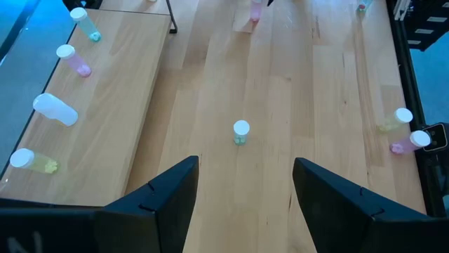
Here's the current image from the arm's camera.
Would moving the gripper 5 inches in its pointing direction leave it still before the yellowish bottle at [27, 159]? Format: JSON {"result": true}
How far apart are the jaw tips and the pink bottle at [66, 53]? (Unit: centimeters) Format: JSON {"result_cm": 40.7}
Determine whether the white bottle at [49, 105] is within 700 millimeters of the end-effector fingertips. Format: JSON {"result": true}
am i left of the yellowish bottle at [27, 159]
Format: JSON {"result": false}
